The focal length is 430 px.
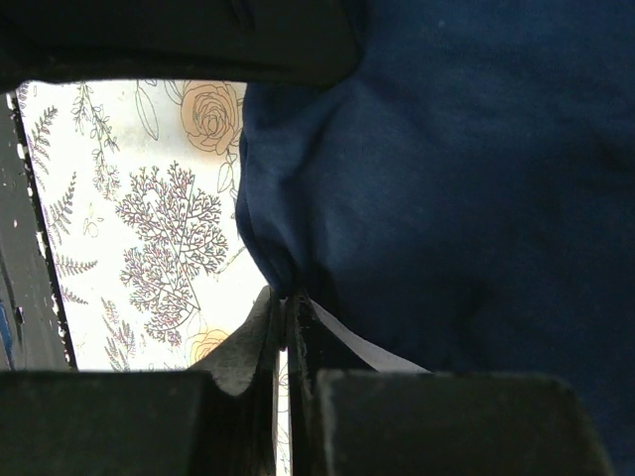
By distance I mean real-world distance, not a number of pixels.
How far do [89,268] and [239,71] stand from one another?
0.155 metres

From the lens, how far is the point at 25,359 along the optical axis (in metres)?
0.255

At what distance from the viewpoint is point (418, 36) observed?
4.37 inches

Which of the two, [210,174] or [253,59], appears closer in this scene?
[253,59]

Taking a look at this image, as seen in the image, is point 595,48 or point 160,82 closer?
point 595,48

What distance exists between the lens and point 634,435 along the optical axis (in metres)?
0.120

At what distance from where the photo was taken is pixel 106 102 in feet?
0.556

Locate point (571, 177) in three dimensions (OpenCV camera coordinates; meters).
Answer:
(0.061, -0.015, 0.108)

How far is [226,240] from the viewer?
16.2cm

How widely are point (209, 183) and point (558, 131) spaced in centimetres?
11.1

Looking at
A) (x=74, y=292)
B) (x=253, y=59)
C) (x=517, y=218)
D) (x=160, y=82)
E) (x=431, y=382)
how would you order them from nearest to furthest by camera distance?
(x=431, y=382) → (x=253, y=59) → (x=517, y=218) → (x=160, y=82) → (x=74, y=292)

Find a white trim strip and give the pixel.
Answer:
[358,347]

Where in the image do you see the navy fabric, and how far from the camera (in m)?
(497, 188), 0.115 m

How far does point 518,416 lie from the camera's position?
1.27 inches

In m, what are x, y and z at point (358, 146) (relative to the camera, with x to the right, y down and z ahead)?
(0.012, -0.027, 0.126)

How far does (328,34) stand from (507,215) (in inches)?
2.56

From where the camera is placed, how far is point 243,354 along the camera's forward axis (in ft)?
0.280

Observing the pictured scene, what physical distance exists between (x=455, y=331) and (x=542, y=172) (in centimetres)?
5.1

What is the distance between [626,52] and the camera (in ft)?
0.314
